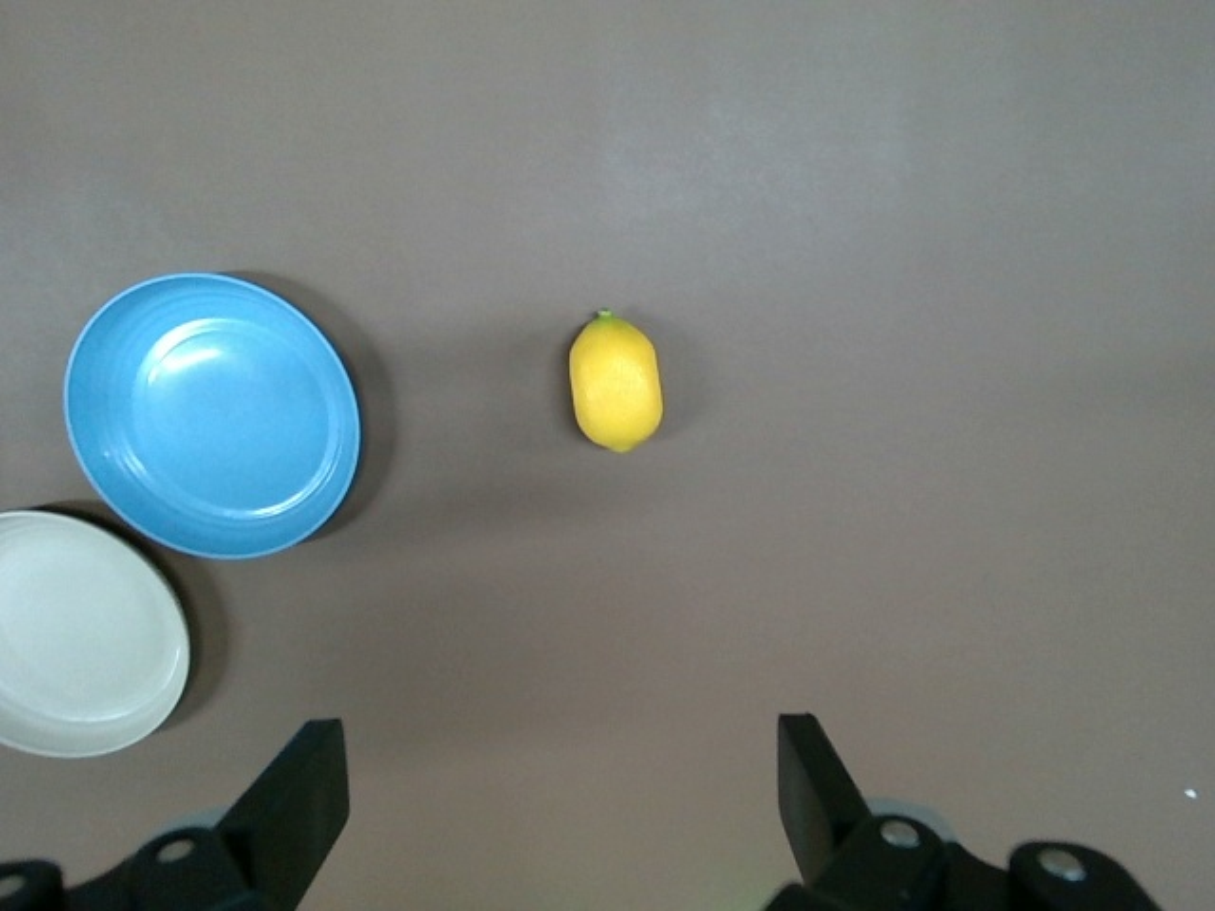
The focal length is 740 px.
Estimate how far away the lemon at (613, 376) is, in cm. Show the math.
Physical size ≈ 9.5 cm
Edges: (604, 309), (625, 452)
Size in pixels = √((625 − 604)² + (452 − 309)²) = 145 px
Depth = focal length × physical size / size in pixels = 740 × 9.5 / 145 = 48.5 cm
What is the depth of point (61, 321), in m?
0.50
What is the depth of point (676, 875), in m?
0.63
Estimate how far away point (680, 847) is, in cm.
62.2
